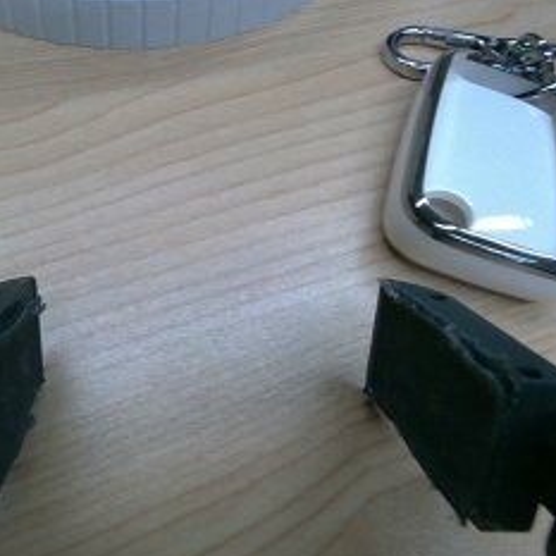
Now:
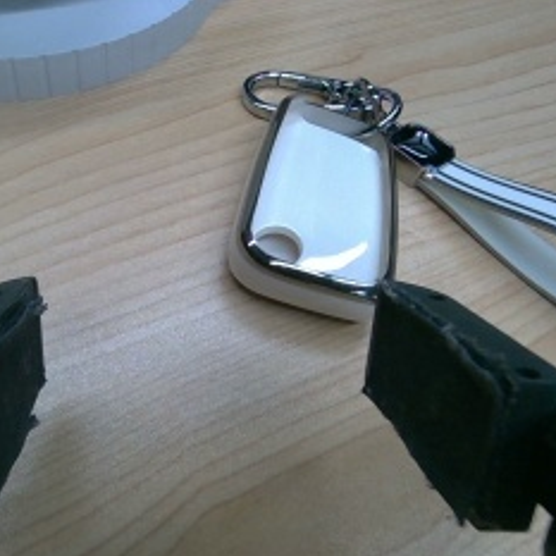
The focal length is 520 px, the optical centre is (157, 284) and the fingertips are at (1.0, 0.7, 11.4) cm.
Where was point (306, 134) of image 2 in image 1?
[468, 94]
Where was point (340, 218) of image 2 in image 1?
[512, 185]
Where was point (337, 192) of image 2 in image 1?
[509, 156]
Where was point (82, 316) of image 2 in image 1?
[223, 276]
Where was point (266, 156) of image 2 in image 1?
[429, 114]
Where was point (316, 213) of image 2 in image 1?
[484, 179]
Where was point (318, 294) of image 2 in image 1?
[488, 268]
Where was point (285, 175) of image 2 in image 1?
[449, 136]
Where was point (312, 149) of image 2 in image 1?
[476, 110]
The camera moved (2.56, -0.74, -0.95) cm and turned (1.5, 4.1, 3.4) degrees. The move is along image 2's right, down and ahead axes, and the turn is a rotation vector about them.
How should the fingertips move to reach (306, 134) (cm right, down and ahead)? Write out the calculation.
In image 1: (468, 94)
Lens distortion: small
With the camera's turn undone = (468, 94) rotated by (-1.5, -4.1, -3.4) degrees = (406, 100)
Parallax in x = 406 - 306 = 100 px
Pixels from centre = 406 - 157 = 249 px
Depth = (focal length * move right - pixels from centre * move ahead) / parallax = (520 * 2.56 - 249 * (-0.95)) / 100 = (1331.2 - (-236.55)) / 100 = 1567.75 / 100 = 15.7 cm
Right of the camera = (x - centre x) * depth / focal length = (306 - 157) * 15.7 / 520 = 4.5 cm
Down from the camera = (y - centre y) * depth / focal length = (134 - 284) * 15.7 / 520 = -4.5 cm
From the fingertips = (right, down, depth) - fingertips = (4.5, -4.5, 15.7) - (1.0, 0.7, 11.4) = (3.5, -5.2, 4.3) cm
Between the fingers? no
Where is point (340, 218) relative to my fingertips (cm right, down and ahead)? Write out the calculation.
In image 1: (512, 185)
Lens distortion: small
With the camera's turn undone = (512, 185) rotated by (-1.5, -4.1, -3.4) degrees = (453, 184)
Parallax in x = 453 - 340 = 113 px
Pixels from centre = 453 - 157 = 296 px
Depth = (focal length * move right - pixels from centre * move ahead) / parallax = (520 * 2.56 - 296 * (-0.95)) / 113 = (1331.2 - (-281.2)) / 113 = 1612.4 / 113 = 14.3 cm
Right of the camera = (x - centre x) * depth / focal length = (340 - 157) * 14.3 / 520 = 5.0 cm
Down from the camera = (y - centre y) * depth / focal length = (218 - 284) * 14.3 / 520 = -1.8 cm
From the fingertips = (right, down, depth) - fingertips = (5.0, -1.8, 14.3) - (1.0, 0.7, 11.4) = (4.0, -2.5, 2.9) cm
Between the fingers? no
